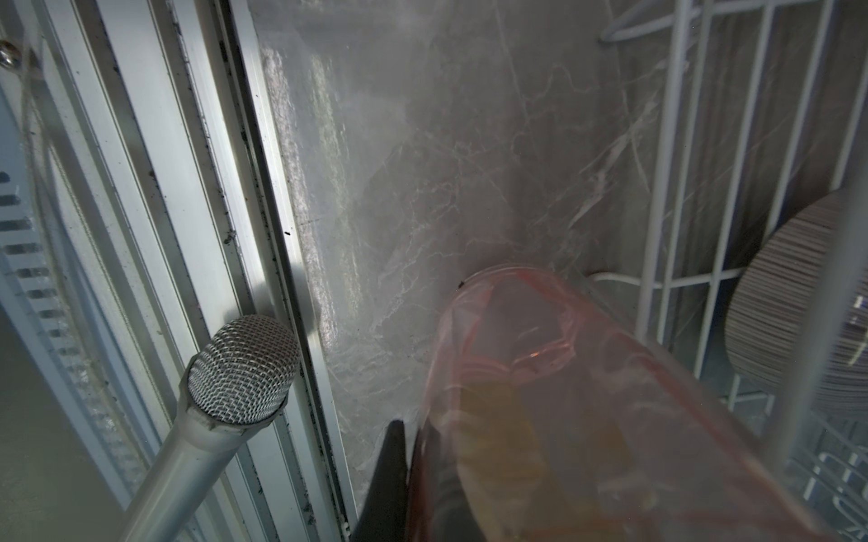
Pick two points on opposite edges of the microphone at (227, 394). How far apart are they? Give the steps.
Physical size: about 13.8 cm
Endpoints: (124, 519), (284, 326)
Size in pixels = sqrt((284 - 124)^2 + (519 - 326)^2) = 251 px
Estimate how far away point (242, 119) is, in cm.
14.4
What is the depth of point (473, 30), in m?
0.14
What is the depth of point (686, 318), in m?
0.19
